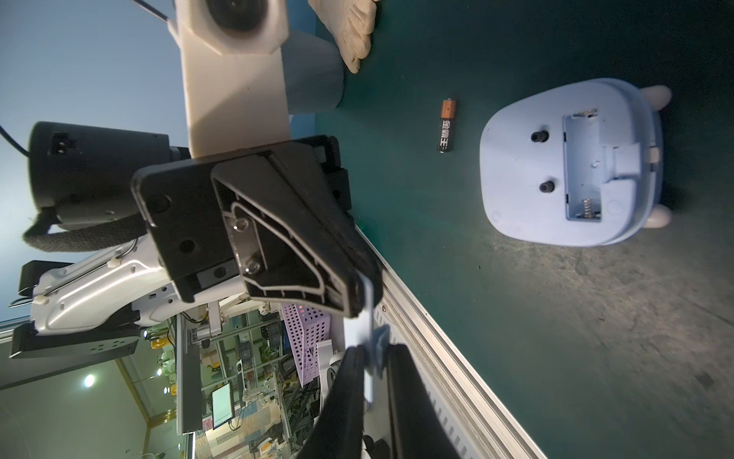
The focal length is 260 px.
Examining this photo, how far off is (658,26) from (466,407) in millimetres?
342

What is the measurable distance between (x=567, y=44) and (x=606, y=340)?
0.188 m

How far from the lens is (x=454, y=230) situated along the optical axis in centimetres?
28.0

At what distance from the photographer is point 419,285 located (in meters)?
0.346

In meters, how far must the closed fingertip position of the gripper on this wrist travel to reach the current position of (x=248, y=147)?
0.104

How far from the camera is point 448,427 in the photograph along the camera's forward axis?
32.7 centimetres

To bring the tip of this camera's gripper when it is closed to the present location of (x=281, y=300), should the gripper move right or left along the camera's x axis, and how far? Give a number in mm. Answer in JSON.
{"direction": "left", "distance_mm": 41}

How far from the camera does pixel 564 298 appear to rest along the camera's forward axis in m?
0.195

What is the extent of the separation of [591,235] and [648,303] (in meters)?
0.060

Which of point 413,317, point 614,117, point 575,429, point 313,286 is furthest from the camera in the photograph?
point 413,317

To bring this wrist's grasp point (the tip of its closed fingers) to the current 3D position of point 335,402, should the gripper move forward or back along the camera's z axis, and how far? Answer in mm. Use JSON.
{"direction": "back", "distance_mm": 28}

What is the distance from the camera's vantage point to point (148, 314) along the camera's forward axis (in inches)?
12.24

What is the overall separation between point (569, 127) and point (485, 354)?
21.4 cm

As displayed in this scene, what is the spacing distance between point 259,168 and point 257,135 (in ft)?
0.077

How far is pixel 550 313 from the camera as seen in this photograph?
0.669ft

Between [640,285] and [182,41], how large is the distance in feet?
0.852

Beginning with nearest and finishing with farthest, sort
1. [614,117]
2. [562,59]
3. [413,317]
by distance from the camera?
[614,117]
[562,59]
[413,317]

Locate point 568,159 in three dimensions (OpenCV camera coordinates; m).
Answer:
(0.116, -0.030, 0.148)

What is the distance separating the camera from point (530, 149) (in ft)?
0.540

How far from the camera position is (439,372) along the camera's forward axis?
33.2cm

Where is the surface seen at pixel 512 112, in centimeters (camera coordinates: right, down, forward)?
(9.8, -6.5, 17.3)

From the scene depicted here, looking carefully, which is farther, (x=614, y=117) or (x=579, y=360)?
(x=579, y=360)

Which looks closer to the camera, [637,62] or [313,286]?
[313,286]

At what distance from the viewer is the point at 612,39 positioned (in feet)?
0.501

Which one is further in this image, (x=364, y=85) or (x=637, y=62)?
(x=364, y=85)

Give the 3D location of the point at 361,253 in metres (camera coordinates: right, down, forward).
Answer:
(-0.002, 0.011, 0.083)

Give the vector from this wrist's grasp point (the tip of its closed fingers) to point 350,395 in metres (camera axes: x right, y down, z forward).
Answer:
(-0.010, -0.006, -0.025)
